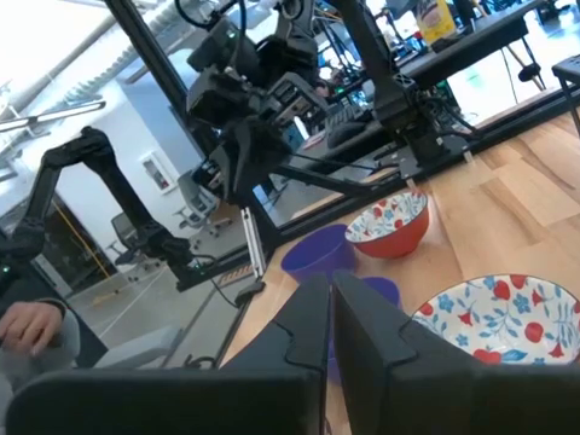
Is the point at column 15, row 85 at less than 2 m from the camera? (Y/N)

N

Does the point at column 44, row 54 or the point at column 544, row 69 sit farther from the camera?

point at column 44, row 54

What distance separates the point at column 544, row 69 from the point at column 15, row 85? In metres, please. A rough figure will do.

4.31

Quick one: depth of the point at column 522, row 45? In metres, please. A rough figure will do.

1.20

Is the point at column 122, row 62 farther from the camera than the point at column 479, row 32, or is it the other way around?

point at column 122, row 62

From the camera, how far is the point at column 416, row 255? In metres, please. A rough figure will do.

0.50

